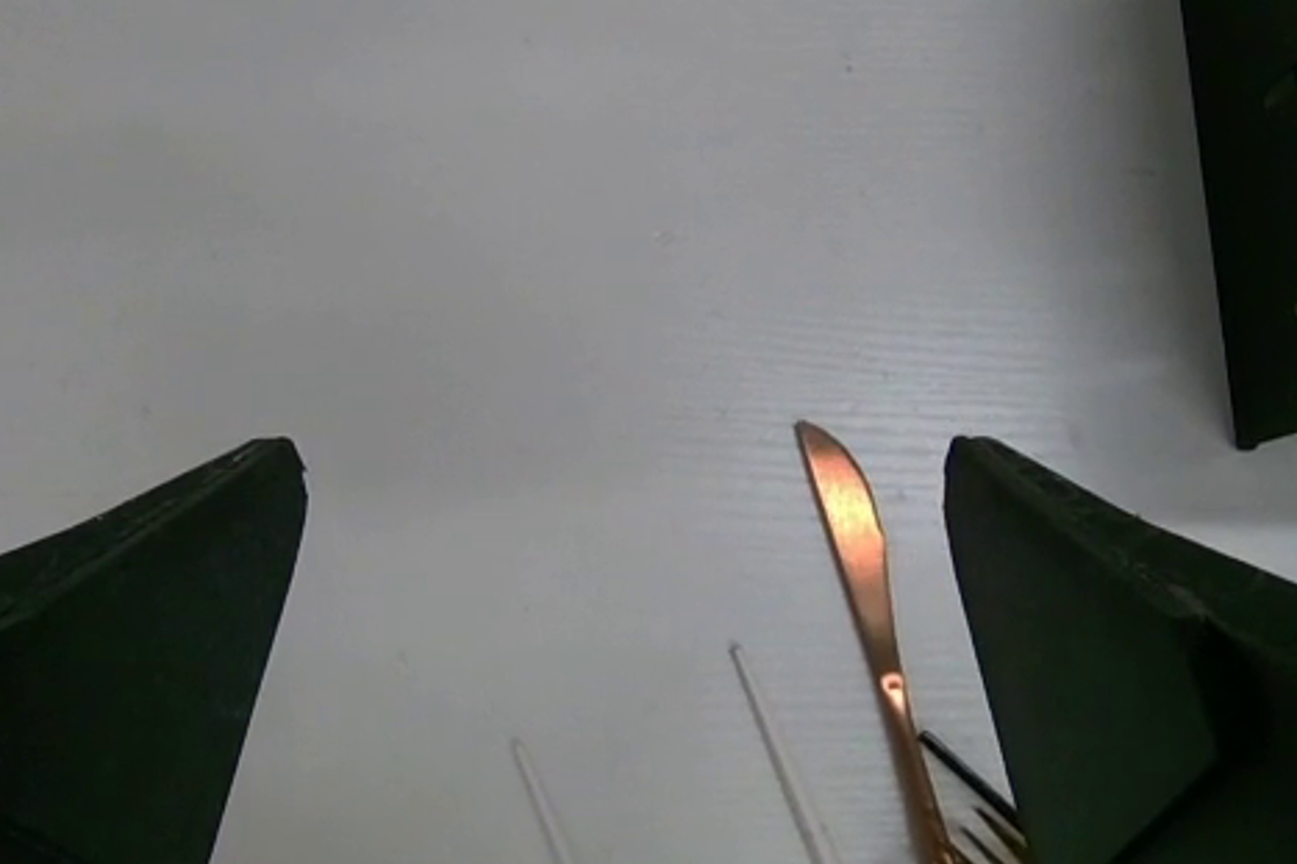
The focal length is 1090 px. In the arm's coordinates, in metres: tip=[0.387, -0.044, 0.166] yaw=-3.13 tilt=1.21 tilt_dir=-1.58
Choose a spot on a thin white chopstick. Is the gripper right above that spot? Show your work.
Thin white chopstick: pixel (812, 829)
Where the gripper would land: (610, 579)
Offset right in the picture ≈ 0.053 m
Offset up in the picture ≈ -0.065 m
Picture right, in the arm's axes = (cos(yaw), sin(yaw)) = (cos(-3.13), sin(-3.13)) = (-1.000, -0.012)
Picture up, in the arm's axes = (-sin(yaw), cos(yaw)) = (0.012, -1.000)
Move = offset right · picture right + offset up · picture up = 0.053 · (-1.000, -0.012) + (-0.065) · (0.012, -1.000) = (-0.054, 0.064) m
Target = tip + move = (0.387, -0.044) + (-0.054, 0.064) = (0.333, 0.020) m
Distance to move = √((-0.054)² + 0.064²) = 0.084 m
Lined up (within 0.02 m)? 0.084 ≥ 0.02, so no
